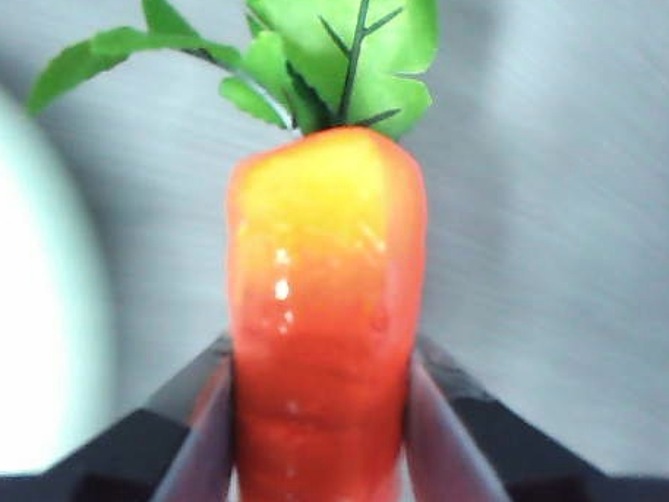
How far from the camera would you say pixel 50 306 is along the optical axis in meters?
0.18

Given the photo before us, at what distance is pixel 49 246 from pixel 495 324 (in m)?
0.12

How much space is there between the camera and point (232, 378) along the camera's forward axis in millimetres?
117

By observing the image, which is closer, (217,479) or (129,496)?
(129,496)

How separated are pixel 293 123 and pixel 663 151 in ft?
0.34

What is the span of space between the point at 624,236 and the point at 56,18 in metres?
0.17

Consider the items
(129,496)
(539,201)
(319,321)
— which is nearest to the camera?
(129,496)

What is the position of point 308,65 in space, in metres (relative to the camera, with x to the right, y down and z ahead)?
(-0.005, -0.034, 0.121)

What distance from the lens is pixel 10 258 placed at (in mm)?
185

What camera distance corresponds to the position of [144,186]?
0.19m

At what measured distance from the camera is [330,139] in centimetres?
11.0

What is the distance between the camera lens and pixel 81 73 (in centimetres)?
12.0

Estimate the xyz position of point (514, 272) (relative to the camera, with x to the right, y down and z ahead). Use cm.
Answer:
(4.6, 0.6, 17.1)

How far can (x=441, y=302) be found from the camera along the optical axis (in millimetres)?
173

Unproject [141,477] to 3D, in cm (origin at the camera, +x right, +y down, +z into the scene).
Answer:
(-2.3, 2.7, 8.1)

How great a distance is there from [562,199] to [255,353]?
0.10 meters

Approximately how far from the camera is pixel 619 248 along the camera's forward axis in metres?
0.17

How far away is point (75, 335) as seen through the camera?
0.18 meters

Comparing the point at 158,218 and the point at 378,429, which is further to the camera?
the point at 158,218

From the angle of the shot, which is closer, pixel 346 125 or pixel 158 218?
pixel 346 125

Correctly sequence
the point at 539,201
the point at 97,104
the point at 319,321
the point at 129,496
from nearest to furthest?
the point at 129,496, the point at 319,321, the point at 539,201, the point at 97,104

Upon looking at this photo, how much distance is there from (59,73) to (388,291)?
0.07 meters

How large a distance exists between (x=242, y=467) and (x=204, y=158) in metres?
0.10
